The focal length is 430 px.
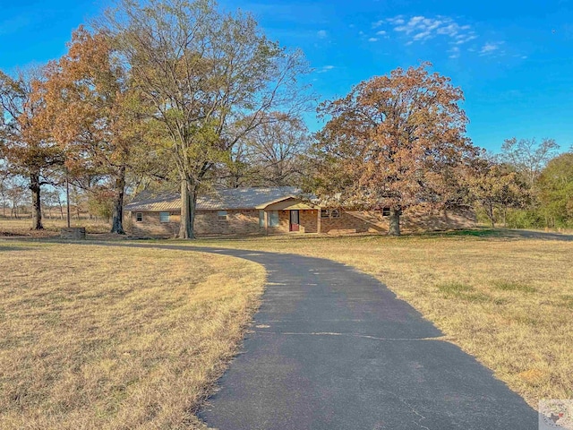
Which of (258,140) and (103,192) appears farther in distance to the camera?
(258,140)

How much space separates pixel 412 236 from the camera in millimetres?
30125

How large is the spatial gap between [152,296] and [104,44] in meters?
27.0

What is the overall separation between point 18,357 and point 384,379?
406cm

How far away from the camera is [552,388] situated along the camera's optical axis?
12.7 ft

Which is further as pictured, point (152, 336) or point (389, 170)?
point (389, 170)

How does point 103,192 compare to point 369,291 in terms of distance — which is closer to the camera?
point 369,291

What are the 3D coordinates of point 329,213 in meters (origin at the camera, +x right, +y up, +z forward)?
(3.54, 0.11, 34.88)

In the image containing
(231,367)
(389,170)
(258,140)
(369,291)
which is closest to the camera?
(231,367)

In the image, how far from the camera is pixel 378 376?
423 centimetres

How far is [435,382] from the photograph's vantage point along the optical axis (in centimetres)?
410

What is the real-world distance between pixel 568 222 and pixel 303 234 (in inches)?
1216

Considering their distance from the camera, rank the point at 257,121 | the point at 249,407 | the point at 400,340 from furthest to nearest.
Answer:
the point at 257,121, the point at 400,340, the point at 249,407

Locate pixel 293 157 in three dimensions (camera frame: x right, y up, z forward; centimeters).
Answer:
(67, 573, 4253)

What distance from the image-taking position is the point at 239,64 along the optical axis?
2633cm

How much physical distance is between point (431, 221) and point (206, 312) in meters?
31.4

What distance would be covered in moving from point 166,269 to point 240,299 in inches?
219

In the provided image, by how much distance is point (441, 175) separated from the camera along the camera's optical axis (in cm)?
2478

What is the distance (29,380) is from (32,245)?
62.0ft

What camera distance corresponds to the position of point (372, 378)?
4188 millimetres

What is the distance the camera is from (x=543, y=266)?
44.0 ft

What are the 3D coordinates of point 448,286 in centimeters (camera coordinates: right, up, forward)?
(365, -161, 968)

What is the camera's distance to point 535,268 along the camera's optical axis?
42.2ft
